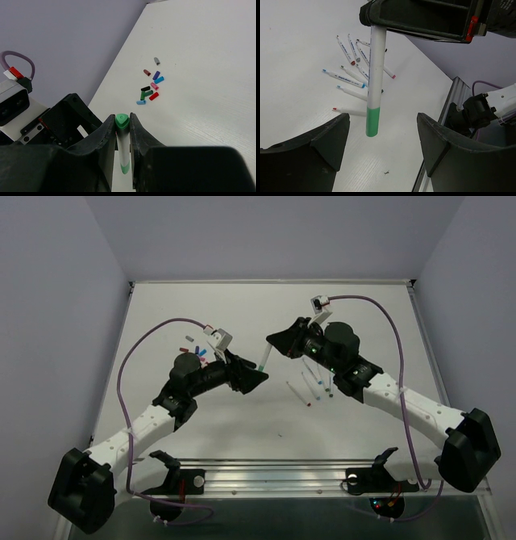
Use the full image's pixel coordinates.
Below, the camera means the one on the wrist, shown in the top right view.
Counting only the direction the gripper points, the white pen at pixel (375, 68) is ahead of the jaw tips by 2.1 cm.
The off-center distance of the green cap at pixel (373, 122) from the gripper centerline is 0.9 cm to the left.
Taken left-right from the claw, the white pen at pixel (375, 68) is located 0.6 cm to the left.
